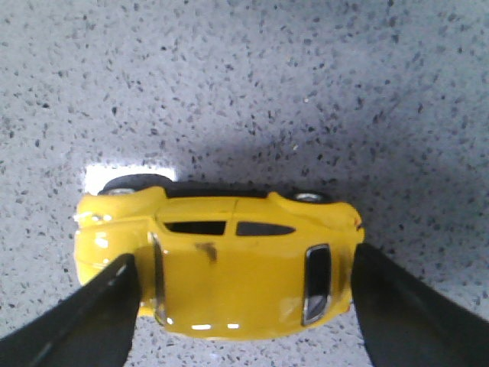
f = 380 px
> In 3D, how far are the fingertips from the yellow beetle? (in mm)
9 millimetres
